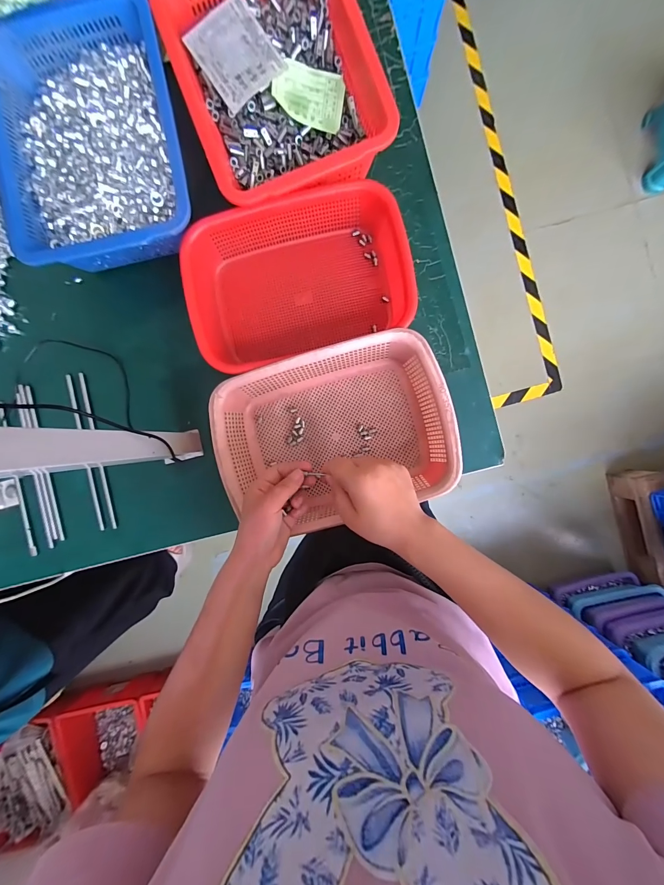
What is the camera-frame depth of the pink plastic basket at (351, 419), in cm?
45.6
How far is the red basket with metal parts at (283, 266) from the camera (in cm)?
45.9
